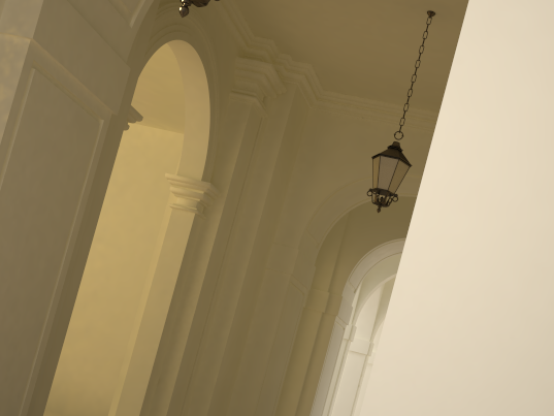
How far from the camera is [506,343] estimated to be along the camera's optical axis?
3.64ft

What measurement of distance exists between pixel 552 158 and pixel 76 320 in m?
19.9

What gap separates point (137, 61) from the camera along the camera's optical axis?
10.0 metres

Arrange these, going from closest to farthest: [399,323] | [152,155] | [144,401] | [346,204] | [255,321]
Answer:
1. [399,323]
2. [144,401]
3. [255,321]
4. [346,204]
5. [152,155]

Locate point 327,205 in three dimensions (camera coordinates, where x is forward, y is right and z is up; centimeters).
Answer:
(1528, 85, 3)

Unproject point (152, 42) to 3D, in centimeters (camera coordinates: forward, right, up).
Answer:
(1093, -141, 185)

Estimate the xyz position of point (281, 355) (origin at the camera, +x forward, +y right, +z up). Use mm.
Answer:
(15220, 61, -2487)

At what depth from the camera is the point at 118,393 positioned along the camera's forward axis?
13012 mm

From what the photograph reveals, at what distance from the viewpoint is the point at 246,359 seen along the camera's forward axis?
14530 millimetres

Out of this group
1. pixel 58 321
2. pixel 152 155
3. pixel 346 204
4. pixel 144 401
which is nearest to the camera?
pixel 58 321

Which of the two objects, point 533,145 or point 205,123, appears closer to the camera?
point 533,145

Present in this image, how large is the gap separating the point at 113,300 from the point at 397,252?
21.0ft

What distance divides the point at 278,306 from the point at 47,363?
5840mm

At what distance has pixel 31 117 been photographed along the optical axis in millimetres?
6922

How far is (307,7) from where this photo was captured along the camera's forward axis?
1240cm

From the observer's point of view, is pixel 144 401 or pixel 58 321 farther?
pixel 144 401

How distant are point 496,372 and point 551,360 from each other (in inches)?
2.7

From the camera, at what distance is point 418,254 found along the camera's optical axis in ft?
3.82

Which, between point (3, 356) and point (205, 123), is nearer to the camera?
point (3, 356)

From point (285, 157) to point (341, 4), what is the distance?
127 inches

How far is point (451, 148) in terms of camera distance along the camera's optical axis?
1.19m

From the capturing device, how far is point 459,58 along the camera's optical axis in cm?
122

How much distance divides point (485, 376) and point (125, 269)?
1959 centimetres
